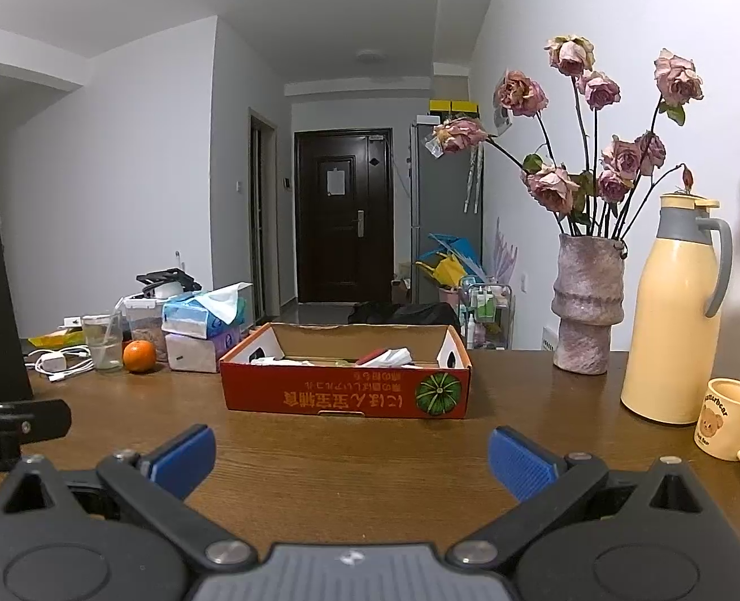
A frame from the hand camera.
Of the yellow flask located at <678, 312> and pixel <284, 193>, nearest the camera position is the yellow flask located at <678, 312>.
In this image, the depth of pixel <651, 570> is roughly 0.04 meters.
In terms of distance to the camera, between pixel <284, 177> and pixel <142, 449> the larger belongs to pixel <284, 177>.
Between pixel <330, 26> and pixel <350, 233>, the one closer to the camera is pixel <330, 26>.
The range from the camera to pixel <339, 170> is 4.84 meters.
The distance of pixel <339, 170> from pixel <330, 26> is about 1.99 meters.
